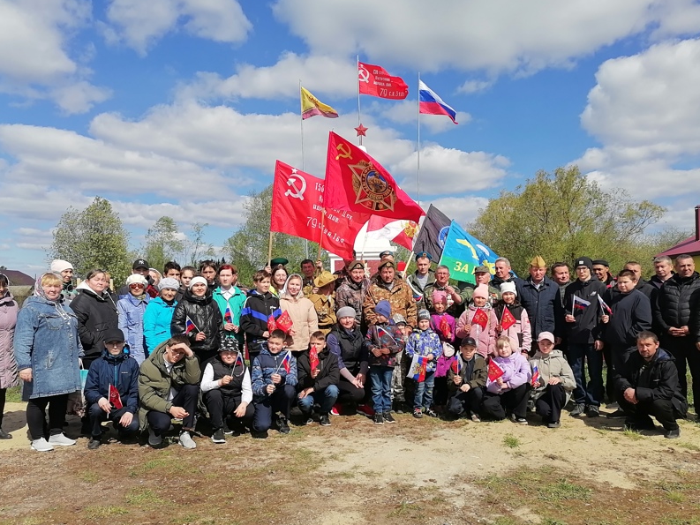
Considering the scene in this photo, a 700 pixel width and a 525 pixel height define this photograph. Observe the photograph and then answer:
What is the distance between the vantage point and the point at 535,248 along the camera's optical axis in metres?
31.6

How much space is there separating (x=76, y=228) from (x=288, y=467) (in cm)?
2827

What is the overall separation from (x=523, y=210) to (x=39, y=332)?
100.0 feet

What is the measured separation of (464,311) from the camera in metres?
7.52

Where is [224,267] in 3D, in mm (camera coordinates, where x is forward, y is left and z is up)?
(7032, 1670, -71)

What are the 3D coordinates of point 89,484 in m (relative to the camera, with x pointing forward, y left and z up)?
(4.80, 2.35, -2.01)

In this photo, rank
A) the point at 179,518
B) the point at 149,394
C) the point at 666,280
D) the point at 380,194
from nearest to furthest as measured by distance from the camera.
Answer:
the point at 179,518 → the point at 149,394 → the point at 666,280 → the point at 380,194

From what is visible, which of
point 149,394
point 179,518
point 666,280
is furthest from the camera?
point 666,280

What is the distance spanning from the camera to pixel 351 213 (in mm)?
9832

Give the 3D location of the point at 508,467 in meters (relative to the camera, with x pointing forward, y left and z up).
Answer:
(5.10, -1.57, -2.02)

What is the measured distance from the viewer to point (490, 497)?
14.2 ft

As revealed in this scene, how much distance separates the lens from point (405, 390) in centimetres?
758

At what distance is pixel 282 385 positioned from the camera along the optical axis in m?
6.41

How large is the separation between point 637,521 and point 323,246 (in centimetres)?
665

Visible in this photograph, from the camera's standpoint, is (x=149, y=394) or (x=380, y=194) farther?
(x=380, y=194)

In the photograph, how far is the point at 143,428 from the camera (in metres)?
6.01

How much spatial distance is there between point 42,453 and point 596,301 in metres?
7.00

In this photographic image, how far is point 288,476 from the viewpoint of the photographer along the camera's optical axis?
489 cm

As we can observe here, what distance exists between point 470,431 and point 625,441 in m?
1.75

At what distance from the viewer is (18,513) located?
4205mm

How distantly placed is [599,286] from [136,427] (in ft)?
20.4

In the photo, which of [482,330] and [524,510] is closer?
[524,510]
